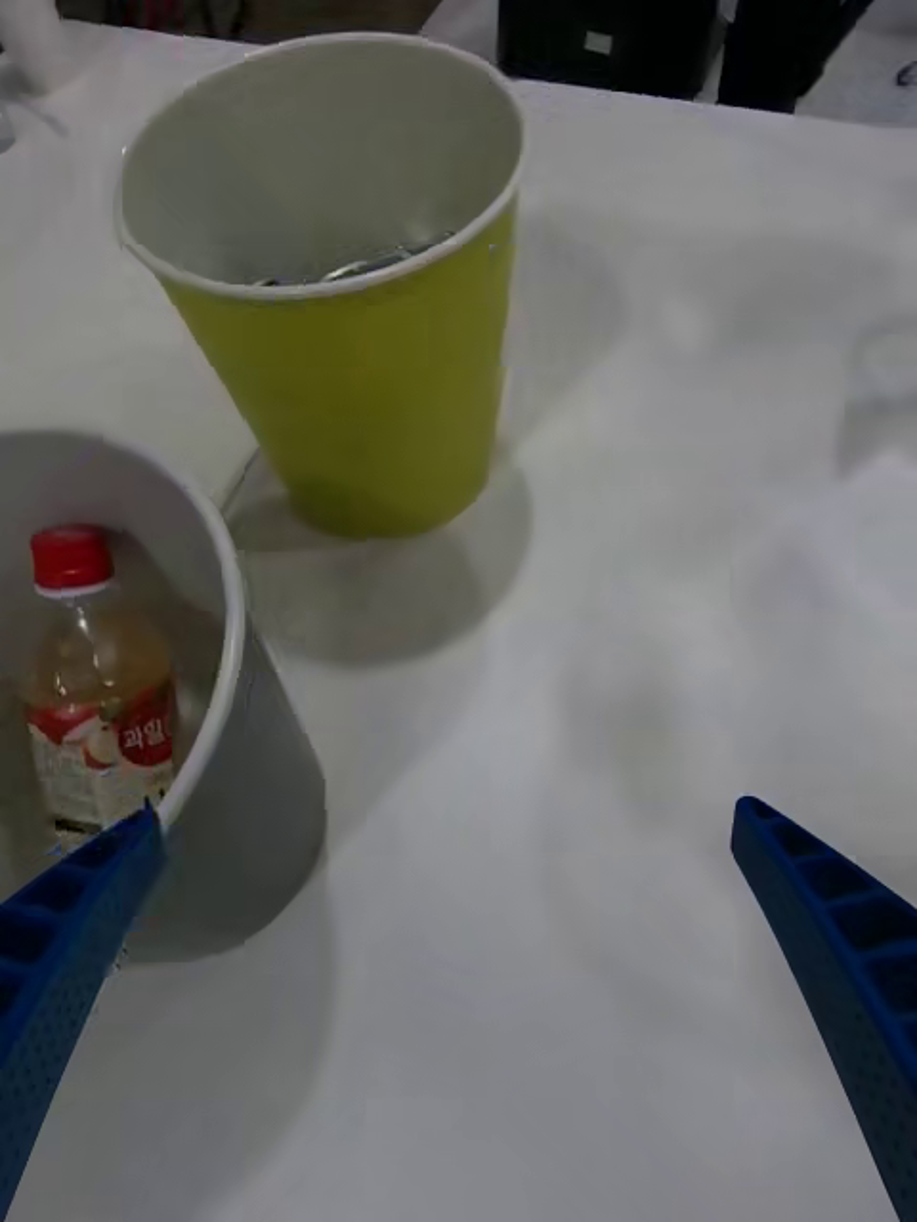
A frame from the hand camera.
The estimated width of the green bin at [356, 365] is 180 mm.
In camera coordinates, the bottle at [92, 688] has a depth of 338 mm.
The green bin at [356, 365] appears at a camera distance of 364 mm.
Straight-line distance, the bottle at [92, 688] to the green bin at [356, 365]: 195 mm.
